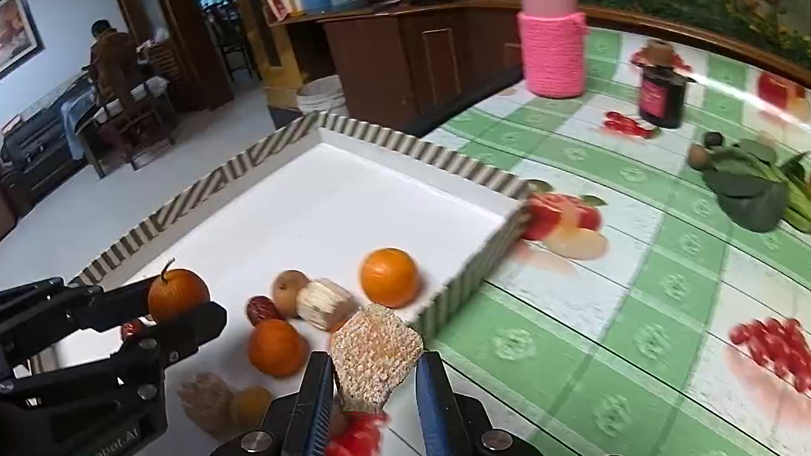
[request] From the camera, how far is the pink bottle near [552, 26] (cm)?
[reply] 34.4
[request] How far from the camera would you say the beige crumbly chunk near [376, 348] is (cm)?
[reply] 11.8
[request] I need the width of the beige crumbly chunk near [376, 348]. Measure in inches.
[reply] 1.0
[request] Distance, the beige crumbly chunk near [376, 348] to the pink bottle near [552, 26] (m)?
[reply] 0.412
